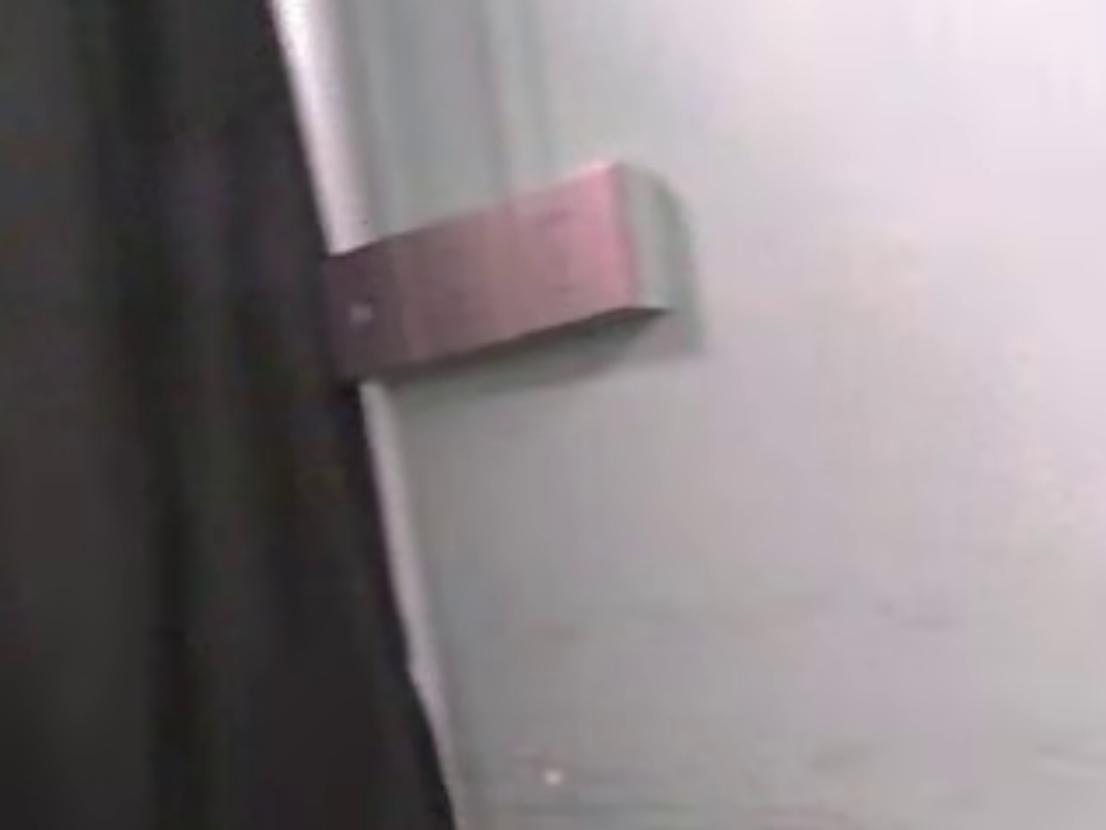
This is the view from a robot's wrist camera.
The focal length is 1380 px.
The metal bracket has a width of 91 millimeters.
